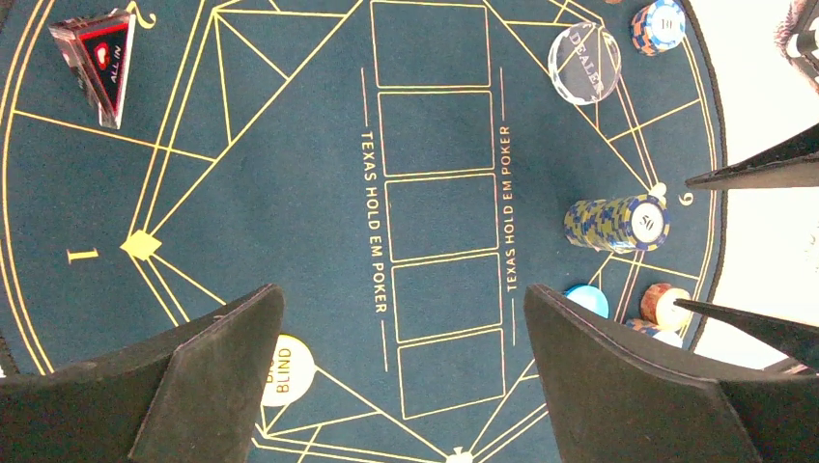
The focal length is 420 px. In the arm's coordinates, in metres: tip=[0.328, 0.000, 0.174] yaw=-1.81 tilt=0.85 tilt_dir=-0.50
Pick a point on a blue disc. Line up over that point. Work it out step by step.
Blue disc: pixel (589, 294)
Spot straight below the gripper: (347, 249)
Error right in the picture ≈ 0.206 m
Error up in the picture ≈ -0.043 m
Picture right, in the arm's axes = (cos(yaw), sin(yaw)) = (cos(-1.81), sin(-1.81)) = (-0.237, -0.972)
Picture up, in the arm's axes = (-sin(yaw), cos(yaw)) = (0.972, -0.237)
Move = error right * picture right + error up * picture up = 0.206 * (-0.237, -0.972) + (-0.043) * (0.972, -0.237) = (-0.091, -0.190) m
Goal = tip + move = (0.328, 0.000) + (-0.091, -0.190) = (0.237, -0.190) m
Length of the move = sqrt((-0.091)^2 + (-0.190)^2) = 0.211 m
Already lined up (within 0.02 m)? 0.211 >= 0.02, so no
